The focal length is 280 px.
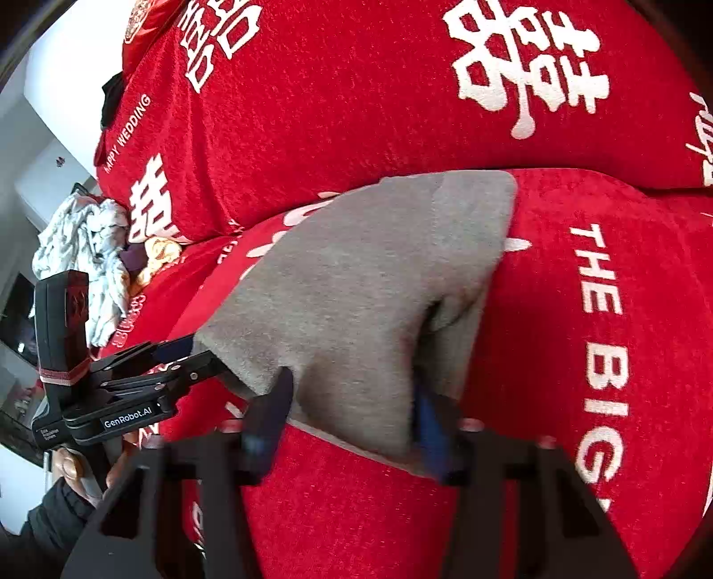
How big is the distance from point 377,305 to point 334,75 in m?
0.284

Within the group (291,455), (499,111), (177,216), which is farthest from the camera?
(177,216)

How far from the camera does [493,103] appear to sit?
19.6 cm

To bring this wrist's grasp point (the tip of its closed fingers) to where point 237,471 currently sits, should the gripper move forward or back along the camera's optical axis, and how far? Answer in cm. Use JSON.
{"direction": "back", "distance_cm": 6.6}

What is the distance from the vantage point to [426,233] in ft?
0.630

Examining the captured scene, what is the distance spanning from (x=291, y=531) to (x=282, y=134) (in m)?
0.434

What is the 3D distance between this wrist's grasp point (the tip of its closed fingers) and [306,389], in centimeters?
2.7

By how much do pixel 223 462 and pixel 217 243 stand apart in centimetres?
63.8

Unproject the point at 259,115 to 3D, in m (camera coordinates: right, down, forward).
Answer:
(-0.129, -0.270, 0.307)

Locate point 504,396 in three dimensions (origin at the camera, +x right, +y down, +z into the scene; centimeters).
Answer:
(9.0, 5.4, 13.5)

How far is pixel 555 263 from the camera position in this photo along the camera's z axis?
0.547ft

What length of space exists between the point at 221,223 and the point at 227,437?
593 millimetres

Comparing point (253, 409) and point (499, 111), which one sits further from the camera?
point (499, 111)

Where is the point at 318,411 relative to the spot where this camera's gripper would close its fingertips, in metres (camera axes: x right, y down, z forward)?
(-0.017, 0.020, 0.005)

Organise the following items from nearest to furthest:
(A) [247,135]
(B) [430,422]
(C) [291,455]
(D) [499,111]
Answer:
(B) [430,422], (C) [291,455], (D) [499,111], (A) [247,135]

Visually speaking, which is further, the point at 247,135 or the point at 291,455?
the point at 247,135

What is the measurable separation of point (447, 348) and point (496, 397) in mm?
44

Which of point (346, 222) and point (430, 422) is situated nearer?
point (430, 422)

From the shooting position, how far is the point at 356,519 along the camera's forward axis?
126 mm

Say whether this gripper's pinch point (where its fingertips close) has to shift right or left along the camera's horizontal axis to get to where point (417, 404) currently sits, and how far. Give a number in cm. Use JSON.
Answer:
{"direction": "right", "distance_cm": 2.7}

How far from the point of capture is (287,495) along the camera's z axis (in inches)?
6.00

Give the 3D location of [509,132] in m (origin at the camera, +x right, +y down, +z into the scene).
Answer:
(0.174, -0.187, 0.216)

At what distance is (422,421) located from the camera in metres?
0.095

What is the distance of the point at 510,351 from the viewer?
0.148 m

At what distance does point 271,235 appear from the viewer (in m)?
0.431

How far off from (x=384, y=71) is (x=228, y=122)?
0.863ft

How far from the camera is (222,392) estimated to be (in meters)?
0.239
